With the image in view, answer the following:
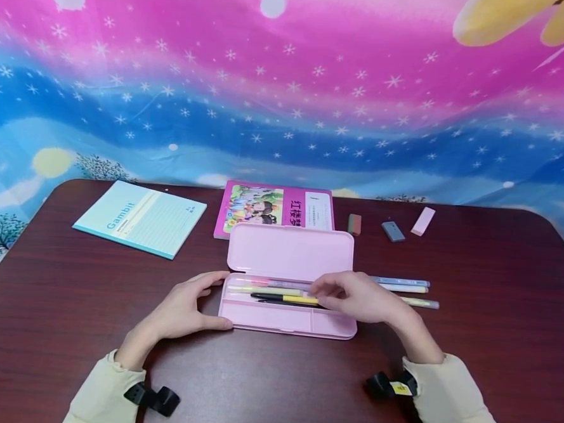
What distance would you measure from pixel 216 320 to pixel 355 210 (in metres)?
0.434

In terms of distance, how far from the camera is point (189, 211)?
56.9 centimetres

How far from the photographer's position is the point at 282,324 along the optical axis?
0.444 m

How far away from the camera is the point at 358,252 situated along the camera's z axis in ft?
1.898

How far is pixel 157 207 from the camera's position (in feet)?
1.850

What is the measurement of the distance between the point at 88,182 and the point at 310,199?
468 mm

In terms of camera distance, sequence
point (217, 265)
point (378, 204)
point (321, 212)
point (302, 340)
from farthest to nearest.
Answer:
point (378, 204), point (321, 212), point (217, 265), point (302, 340)

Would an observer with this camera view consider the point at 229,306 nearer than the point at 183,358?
No

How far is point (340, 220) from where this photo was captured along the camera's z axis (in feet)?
2.165

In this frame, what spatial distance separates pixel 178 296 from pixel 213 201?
25.4 centimetres

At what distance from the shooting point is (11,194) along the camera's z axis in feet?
1.588

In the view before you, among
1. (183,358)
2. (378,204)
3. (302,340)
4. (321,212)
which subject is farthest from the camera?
(378,204)

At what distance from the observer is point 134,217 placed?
0.541 m

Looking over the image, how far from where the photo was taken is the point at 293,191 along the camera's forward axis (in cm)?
63.4

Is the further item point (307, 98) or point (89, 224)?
point (89, 224)

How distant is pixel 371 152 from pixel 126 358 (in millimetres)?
488

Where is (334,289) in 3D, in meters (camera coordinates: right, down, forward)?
(0.079, 0.131, 0.476)

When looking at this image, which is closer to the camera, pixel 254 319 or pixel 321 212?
pixel 254 319

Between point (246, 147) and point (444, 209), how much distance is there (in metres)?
0.445

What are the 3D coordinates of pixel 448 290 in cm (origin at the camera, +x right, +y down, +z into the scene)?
(26.4, 14.0, 52.4)

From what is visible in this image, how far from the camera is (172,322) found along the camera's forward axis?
370mm

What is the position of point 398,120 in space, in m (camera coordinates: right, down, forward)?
(0.167, -0.147, 0.464)

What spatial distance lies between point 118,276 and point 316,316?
0.320 m
